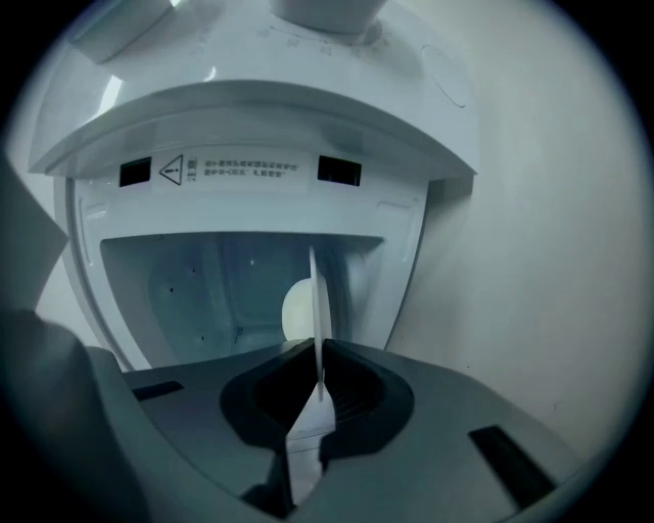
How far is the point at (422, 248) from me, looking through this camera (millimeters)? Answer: 125 mm
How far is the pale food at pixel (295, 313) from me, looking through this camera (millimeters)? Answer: 137 mm
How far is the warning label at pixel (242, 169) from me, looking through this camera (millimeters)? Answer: 57 mm
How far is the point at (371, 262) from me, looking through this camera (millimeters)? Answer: 121 mm
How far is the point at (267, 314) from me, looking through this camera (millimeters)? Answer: 354 mm
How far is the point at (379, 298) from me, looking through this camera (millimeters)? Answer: 121 mm
